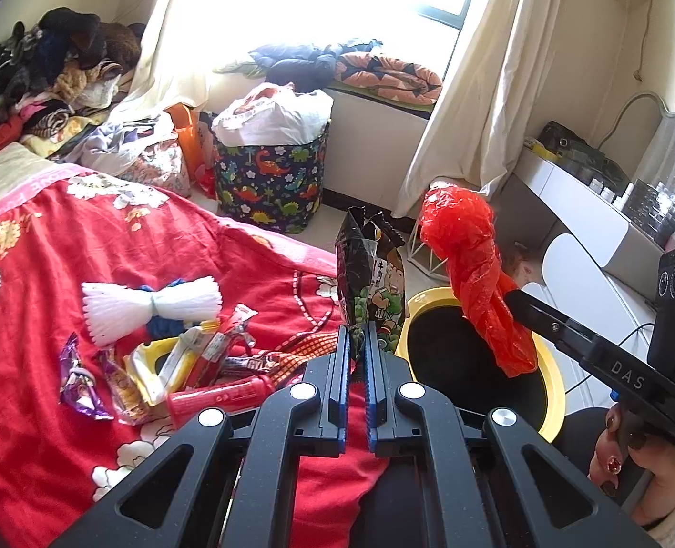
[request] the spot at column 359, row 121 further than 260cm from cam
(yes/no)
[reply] no
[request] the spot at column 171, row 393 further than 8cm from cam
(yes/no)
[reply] yes
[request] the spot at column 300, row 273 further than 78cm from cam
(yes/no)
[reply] no
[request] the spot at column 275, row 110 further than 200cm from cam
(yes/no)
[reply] no
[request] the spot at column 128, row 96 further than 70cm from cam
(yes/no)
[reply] yes
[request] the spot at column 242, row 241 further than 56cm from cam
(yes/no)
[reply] no
